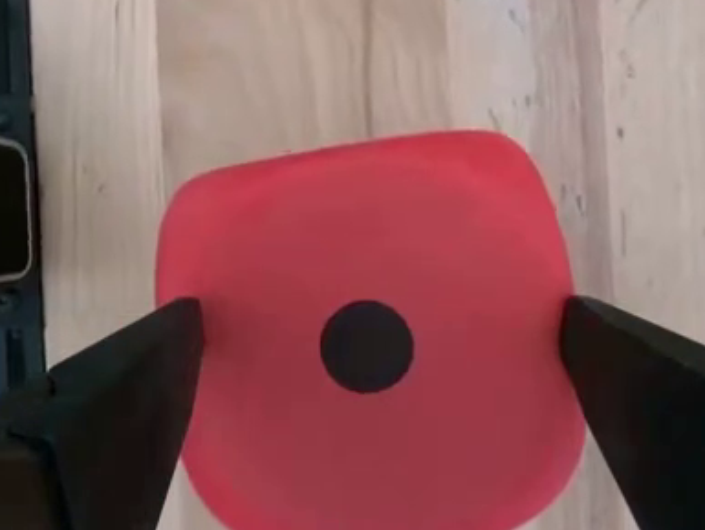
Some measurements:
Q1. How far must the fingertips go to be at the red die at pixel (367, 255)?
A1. roughly 0.014 meters

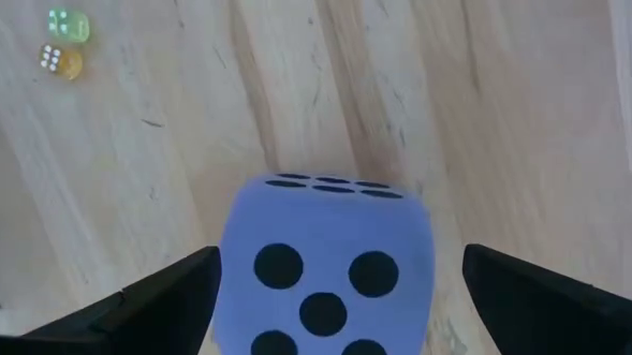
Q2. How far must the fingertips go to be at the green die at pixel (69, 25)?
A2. roughly 0.185 meters

